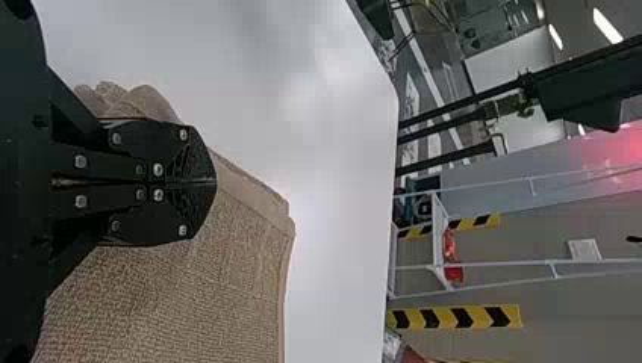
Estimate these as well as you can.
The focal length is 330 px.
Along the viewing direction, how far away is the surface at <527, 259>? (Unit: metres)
Approx. 1.863m

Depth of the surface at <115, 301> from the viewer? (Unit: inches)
Approx. 6.7in

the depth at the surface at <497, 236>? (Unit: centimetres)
Approx. 205.4cm

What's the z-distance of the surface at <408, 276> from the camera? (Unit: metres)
Approx. 2.182m

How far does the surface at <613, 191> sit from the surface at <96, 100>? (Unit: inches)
Approx. 95.9in

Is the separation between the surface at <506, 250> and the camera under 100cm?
No

